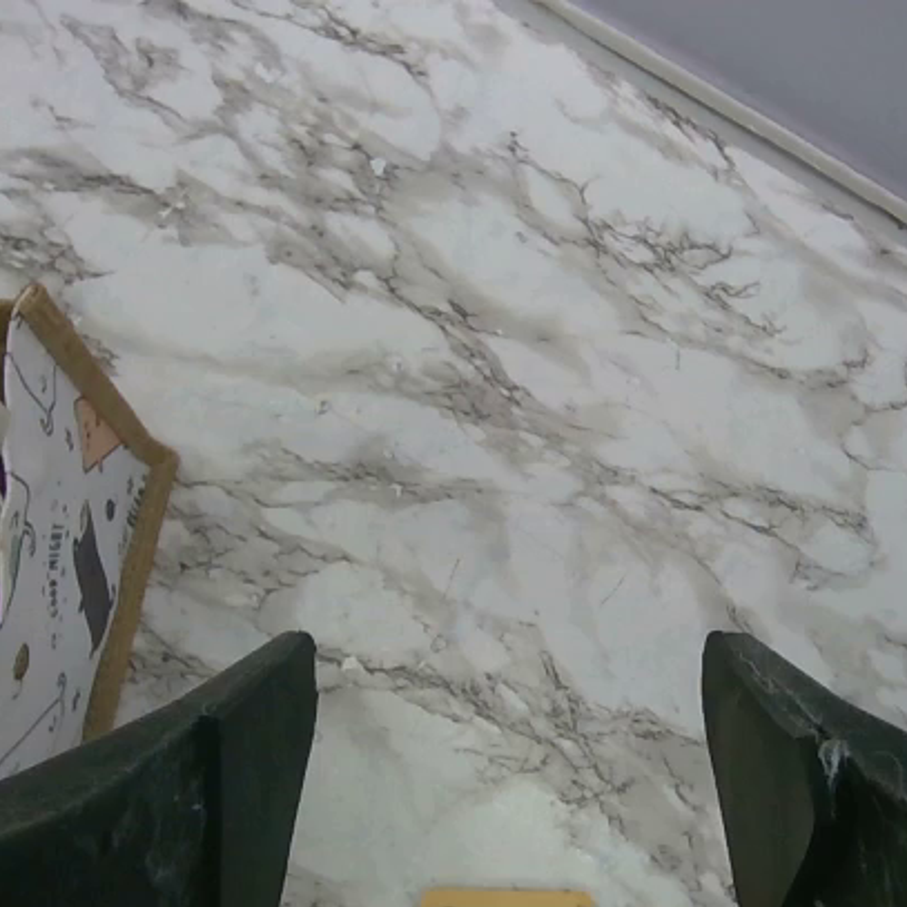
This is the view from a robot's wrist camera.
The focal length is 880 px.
Only counting the approach direction, the bag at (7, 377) is forward of the fingertip plane by 13.0 cm.
The sideways correction needed to align the end effector with the bag is 15.8 cm left.
